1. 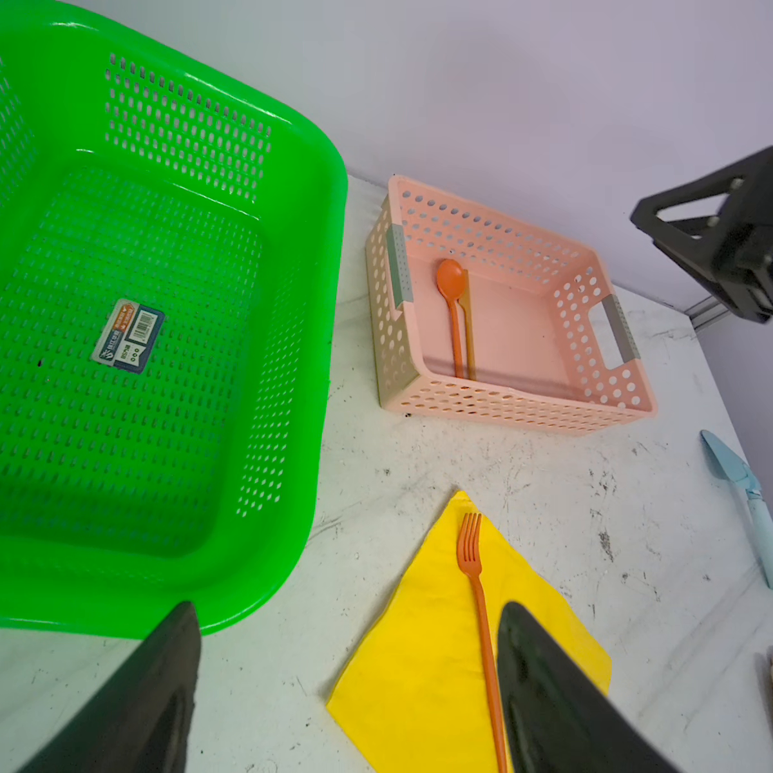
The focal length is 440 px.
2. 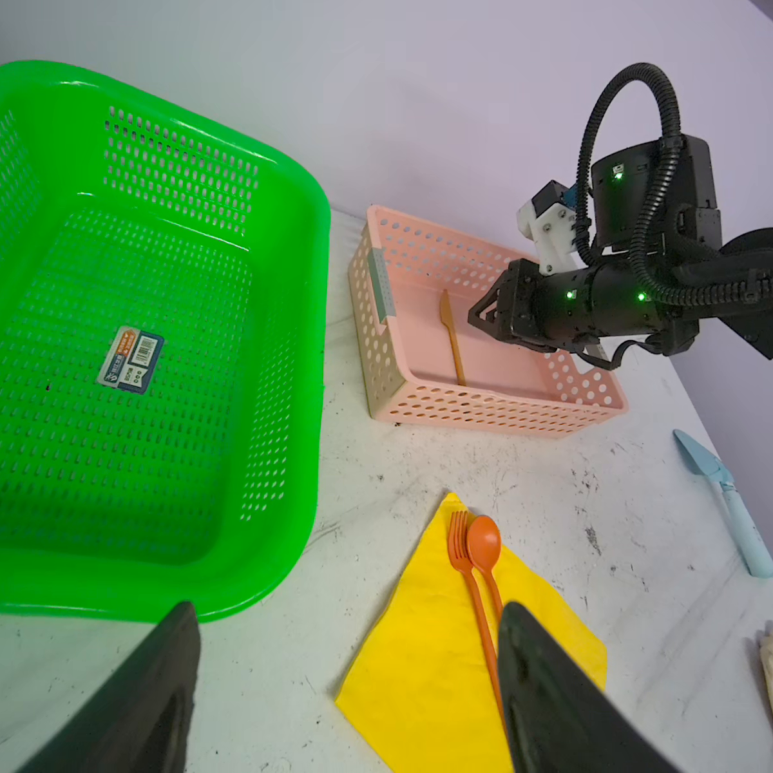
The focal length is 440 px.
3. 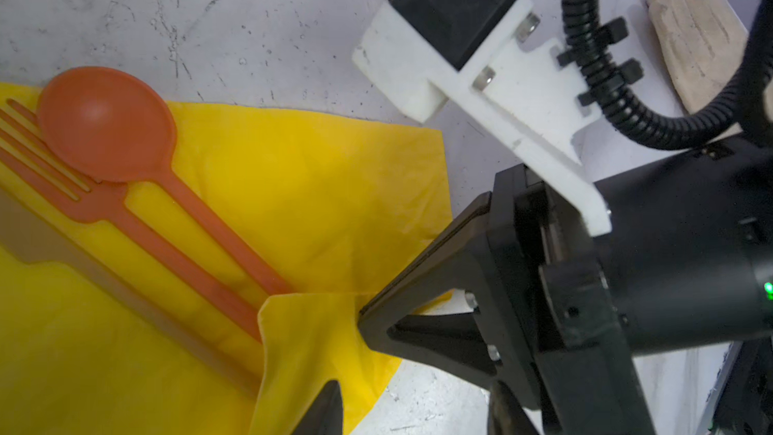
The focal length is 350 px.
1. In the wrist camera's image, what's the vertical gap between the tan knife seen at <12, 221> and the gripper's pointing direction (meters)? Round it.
Roughly 0.02 m up.
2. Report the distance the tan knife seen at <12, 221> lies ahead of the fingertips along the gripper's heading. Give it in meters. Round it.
I'd say 0.06 m.
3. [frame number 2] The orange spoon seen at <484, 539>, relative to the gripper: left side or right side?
Easy: right.
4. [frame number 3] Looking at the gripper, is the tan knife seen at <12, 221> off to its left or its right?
Easy: left.
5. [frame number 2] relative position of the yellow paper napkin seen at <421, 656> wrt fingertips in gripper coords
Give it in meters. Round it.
That's 0.05 m right, 0.23 m down and 0.15 m forward.
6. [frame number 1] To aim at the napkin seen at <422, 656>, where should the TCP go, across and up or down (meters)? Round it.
Jog 0.05 m right and 0.23 m down.
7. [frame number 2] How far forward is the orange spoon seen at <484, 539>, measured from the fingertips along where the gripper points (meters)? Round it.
I'd say 0.23 m.
